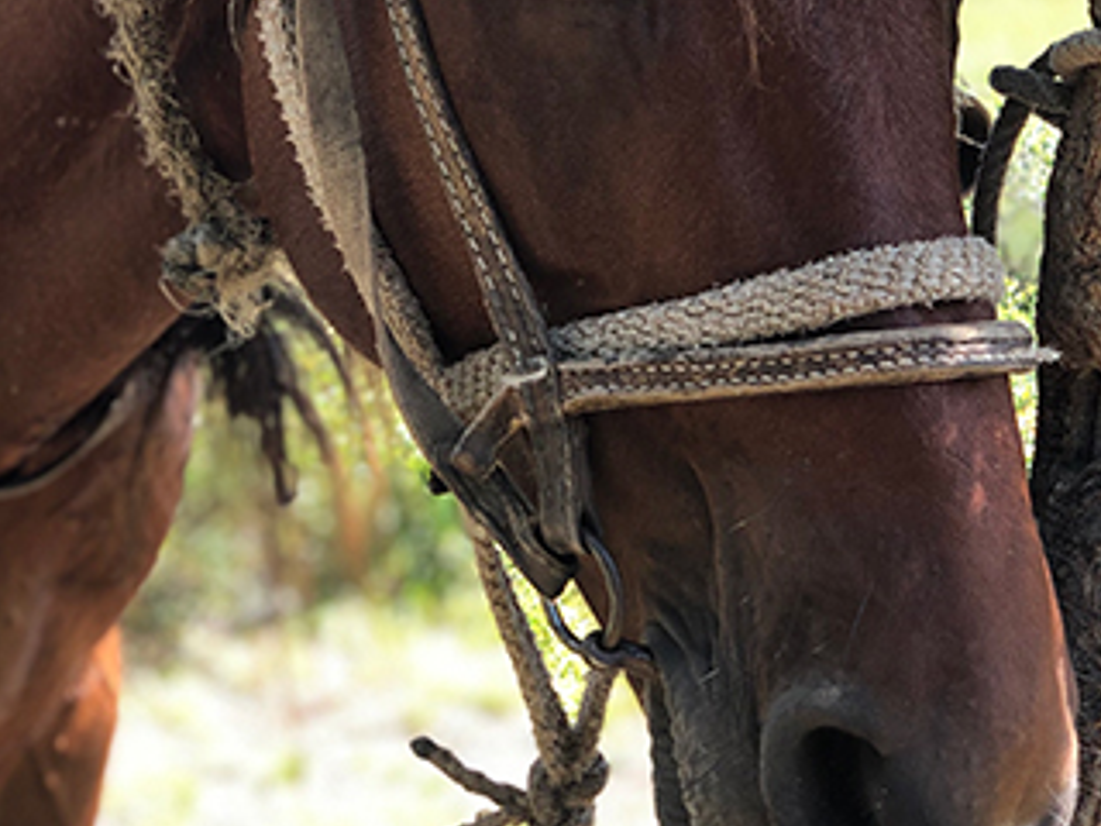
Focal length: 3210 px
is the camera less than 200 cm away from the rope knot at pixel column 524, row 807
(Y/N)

Y.

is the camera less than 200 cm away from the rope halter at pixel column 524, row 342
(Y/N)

Y.

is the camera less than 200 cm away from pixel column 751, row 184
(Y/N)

Y.

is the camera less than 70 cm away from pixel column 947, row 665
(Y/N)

N.

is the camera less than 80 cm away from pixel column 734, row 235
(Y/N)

N.

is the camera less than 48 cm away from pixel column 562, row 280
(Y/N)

N.

